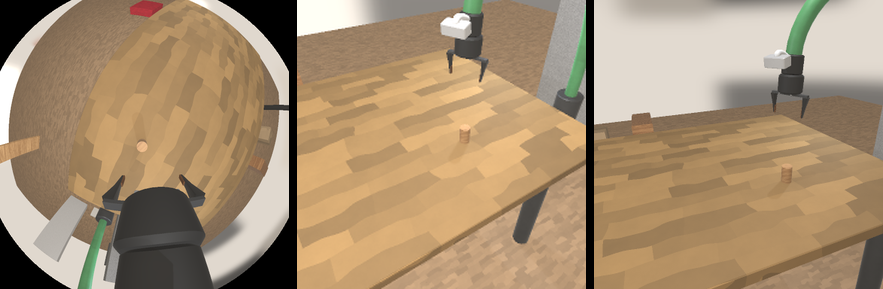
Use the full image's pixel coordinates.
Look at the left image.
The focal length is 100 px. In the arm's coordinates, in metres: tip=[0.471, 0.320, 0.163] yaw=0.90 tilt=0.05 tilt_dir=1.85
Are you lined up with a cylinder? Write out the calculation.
Cylinder: at (142, 145)
Where the gripper would land: (146, 147)
Gap right in the picture ≈ -0.014 m
Gap up in the picture ≈ 0.016 m
Picture right, in the arm's axes = (cos(yaw), sin(yaw)) = (cos(0.90), sin(0.90)) = (0.622, 0.783)
Picture up, in the arm's axes = (-sin(yaw), cos(yaw)) = (-0.783, 0.622)
Move = gap right * picture right + gap up * picture up = -0.014 * (0.622, 0.783) + 0.016 * (-0.783, 0.622) = (-0.021, -0.001) m
Target = tip + move = (0.471, 0.320) + (-0.021, -0.001) = (0.450, 0.319) m
Length of the move = sqrt((-0.021)^2 + (-0.001)^2) = 0.021 m
Lined up (within 0.02 m)? 0.021 >= 0.02, so no
